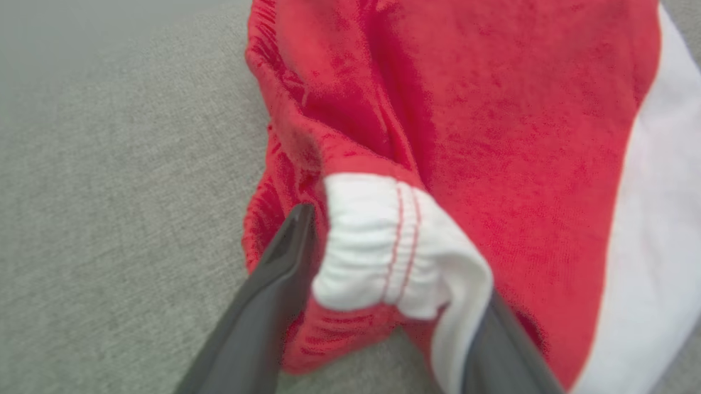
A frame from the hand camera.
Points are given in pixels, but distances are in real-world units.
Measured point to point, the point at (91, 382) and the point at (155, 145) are 8.4 cm apart.
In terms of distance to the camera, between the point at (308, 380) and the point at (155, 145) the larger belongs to the point at (155, 145).
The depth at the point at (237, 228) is 11.4 cm.
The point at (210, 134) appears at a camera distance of 14.1 cm.
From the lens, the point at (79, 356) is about 9.7 cm away.
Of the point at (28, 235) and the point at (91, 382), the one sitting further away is the point at (28, 235).
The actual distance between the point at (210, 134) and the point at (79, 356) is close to 8.3 cm.
